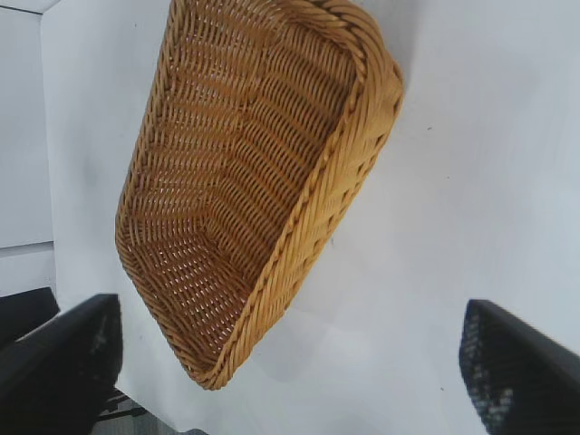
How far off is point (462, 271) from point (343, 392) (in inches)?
5.42

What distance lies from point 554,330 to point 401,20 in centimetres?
21.4

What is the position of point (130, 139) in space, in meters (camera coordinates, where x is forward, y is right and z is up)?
(0.548, -0.191, 0.080)

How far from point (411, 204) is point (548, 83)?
0.346 feet

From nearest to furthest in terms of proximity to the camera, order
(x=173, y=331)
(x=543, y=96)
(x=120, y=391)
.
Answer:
1. (x=543, y=96)
2. (x=173, y=331)
3. (x=120, y=391)

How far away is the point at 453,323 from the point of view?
0.977 feet

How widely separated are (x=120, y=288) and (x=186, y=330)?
254mm

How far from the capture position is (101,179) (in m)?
0.600

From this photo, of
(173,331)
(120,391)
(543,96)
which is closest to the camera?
(543,96)

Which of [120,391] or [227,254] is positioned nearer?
[227,254]

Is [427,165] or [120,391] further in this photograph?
[120,391]

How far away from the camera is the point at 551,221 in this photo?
26.0 cm

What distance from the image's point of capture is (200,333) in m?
0.357

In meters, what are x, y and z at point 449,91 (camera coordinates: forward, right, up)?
(0.295, 0.099, 0.073)

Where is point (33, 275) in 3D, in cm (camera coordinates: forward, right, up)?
(71.9, -39.7, -10.6)

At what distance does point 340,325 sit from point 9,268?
1.874ft

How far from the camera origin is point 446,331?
301 mm

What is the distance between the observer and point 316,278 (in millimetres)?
371

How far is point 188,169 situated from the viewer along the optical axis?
402mm

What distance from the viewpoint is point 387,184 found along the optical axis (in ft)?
1.070

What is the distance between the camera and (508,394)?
100mm

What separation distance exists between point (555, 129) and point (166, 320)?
0.297 meters
